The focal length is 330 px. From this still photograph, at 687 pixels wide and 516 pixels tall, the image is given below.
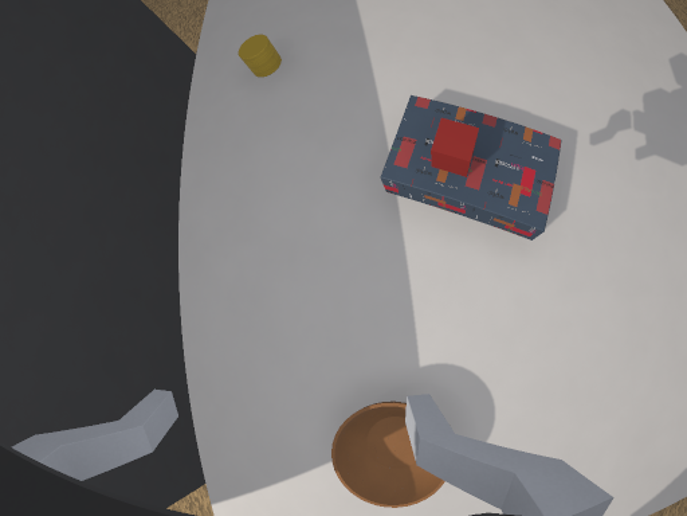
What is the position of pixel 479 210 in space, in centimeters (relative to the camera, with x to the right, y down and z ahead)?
(11.5, -4.0, 26.4)

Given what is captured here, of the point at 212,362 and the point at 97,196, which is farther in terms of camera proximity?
the point at 97,196

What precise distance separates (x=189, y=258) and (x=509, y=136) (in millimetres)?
371

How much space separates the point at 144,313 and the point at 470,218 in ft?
1.662

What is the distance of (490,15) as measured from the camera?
32.1 cm

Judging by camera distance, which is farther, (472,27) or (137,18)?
(137,18)

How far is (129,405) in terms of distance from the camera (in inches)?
15.96

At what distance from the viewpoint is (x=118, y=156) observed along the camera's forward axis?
1.497 ft

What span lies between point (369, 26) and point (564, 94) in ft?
0.842

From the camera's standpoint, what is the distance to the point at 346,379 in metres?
0.306

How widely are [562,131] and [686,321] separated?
0.828 feet

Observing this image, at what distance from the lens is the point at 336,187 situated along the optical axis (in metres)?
0.338

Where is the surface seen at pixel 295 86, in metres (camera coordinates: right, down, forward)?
(-0.059, -0.213, 0.373)

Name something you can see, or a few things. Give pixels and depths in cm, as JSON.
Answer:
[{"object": "box", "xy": [494, 176], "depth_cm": 25.8}, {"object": "cylinder", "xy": [259, 55], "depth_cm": 34.9}, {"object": "bowl", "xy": [381, 458], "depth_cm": 28.1}, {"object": "block", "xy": [454, 147], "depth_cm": 23.9}]

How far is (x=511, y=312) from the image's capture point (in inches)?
10.84

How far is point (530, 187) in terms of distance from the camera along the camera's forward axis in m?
0.249

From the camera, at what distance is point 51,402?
0.910 ft

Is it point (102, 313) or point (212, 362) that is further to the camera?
point (102, 313)
